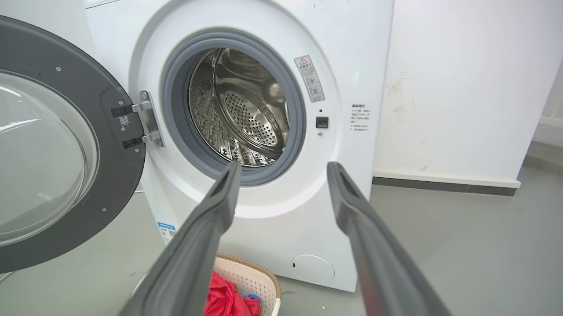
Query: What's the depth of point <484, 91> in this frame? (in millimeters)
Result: 758 mm.
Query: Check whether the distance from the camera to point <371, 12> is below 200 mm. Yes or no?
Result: No.
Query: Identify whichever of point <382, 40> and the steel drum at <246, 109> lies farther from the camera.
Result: The steel drum at <246, 109>.
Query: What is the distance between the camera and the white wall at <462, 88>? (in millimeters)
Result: 776 mm.
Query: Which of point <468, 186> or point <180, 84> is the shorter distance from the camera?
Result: Point <180, 84>.
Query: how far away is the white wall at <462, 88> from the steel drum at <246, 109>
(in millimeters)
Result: 802 mm.
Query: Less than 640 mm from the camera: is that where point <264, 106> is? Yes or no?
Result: No.
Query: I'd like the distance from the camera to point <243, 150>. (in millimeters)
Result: 823 mm.
